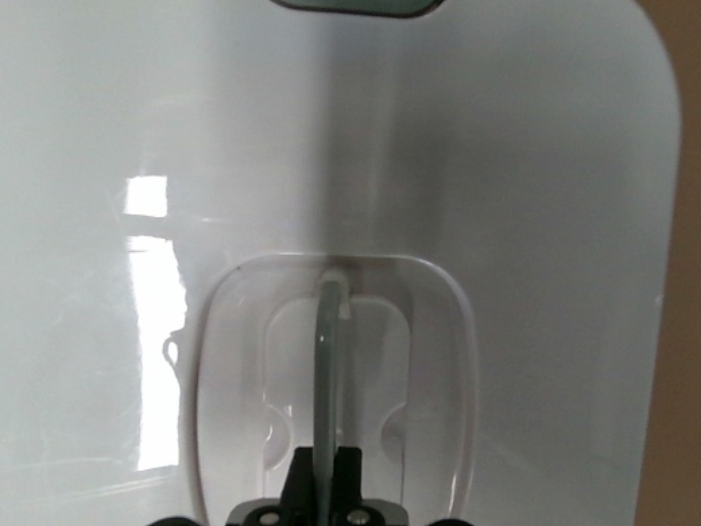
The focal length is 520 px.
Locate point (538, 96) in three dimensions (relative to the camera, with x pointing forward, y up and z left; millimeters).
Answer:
(171, 54, -61)

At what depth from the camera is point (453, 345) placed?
179 mm

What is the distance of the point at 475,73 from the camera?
0.552 ft

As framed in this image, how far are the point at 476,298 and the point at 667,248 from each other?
0.072 meters

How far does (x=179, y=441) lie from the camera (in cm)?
17.4

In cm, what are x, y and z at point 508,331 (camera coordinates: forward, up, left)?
(18.1, -2.4, -5.5)

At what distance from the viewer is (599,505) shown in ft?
0.635

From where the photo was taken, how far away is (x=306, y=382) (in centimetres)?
17.8

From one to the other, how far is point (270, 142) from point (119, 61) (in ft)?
0.162

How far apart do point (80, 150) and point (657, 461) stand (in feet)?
0.752

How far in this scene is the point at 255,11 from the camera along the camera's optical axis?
15.9 centimetres

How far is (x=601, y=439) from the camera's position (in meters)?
0.190

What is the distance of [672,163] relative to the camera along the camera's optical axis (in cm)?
17.8

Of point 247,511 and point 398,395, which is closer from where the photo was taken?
point 247,511

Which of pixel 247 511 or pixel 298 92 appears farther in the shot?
pixel 298 92

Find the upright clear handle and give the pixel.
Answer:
(330,359)

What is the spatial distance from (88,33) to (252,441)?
0.452 ft
